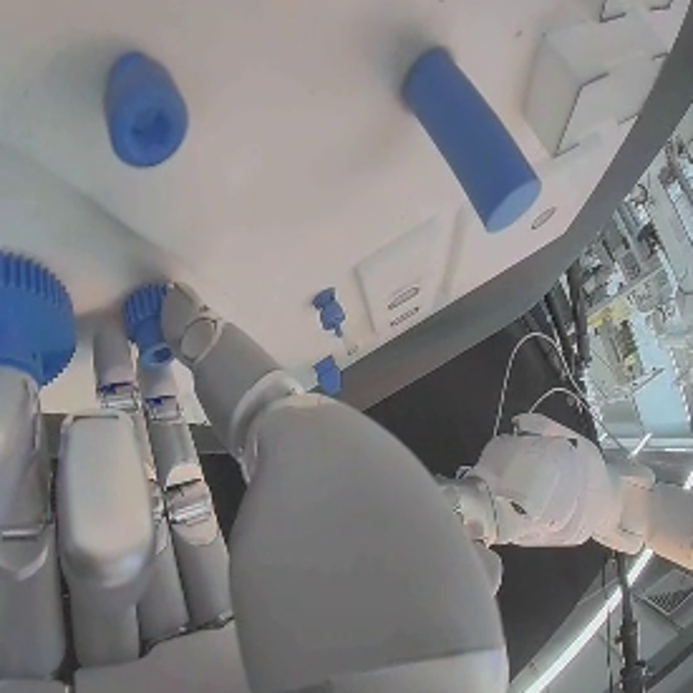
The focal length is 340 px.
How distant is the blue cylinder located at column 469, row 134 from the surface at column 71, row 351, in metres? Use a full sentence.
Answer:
Going straight from the surface at column 71, row 351 to the blue cylinder located at column 469, row 134 covers 0.129m.
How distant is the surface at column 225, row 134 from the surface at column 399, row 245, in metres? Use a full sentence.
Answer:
Going straight from the surface at column 399, row 245 to the surface at column 225, row 134 covers 0.126m.
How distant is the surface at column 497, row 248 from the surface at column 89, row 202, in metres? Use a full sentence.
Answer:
Going straight from the surface at column 89, row 202 to the surface at column 497, row 248 covers 0.267m.
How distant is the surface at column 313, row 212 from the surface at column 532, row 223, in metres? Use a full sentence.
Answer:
Going straight from the surface at column 532, row 223 to the surface at column 313, row 212 covers 0.204m.
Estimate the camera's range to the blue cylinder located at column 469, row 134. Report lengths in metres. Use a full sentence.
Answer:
The distance from the camera to the blue cylinder located at column 469, row 134 is 0.076m.
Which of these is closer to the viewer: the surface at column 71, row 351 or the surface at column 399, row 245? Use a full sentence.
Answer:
Looking at the surface at column 71, row 351 and the surface at column 399, row 245, what sits nearer the lens is the surface at column 71, row 351.
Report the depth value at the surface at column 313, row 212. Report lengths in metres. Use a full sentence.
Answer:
The distance between the camera and the surface at column 313, row 212 comes out to 0.121m.
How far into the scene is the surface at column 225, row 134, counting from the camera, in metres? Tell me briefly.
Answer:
The surface at column 225, row 134 sits 0.071m from the camera.
